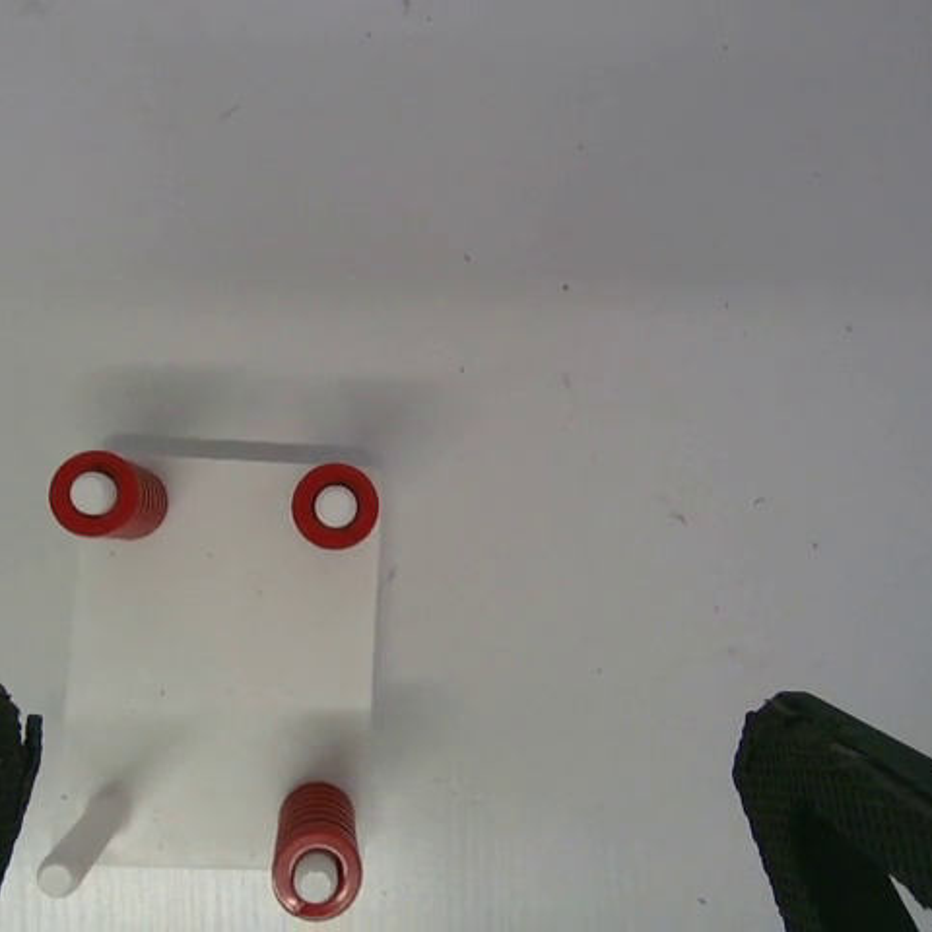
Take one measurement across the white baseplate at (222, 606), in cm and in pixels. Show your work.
True size: about 15.9 cm
Endpoints: (207, 866), (231, 461)
Apparent size = sqrt((231 - 207)^2 + (866 - 461)^2) = 406 px
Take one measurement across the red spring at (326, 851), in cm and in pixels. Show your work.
True size: about 2.7 cm
Endpoints: (276, 851), (358, 851)
Apparent size = 358 - 276 = 82 px
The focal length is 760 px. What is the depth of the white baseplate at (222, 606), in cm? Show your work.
Depth = focal length * true size / apparent size = 760 * 15.9 / 406 = 29.8 cm
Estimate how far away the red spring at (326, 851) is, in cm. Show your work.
Depth = focal length * true size / apparent size = 760 * 2.7 / 82 = 25.0 cm
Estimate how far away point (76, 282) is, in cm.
32.8
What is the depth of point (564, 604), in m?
0.329
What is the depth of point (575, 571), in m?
0.331
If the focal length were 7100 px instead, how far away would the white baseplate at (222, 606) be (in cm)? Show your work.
Depth = focal length * true size / apparent size = 7100 * 15.9 / 406 = 278.1 cm
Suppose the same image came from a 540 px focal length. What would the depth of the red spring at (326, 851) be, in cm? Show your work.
Depth = focal length * true size / apparent size = 540 * 2.7 / 82 = 17.8 cm
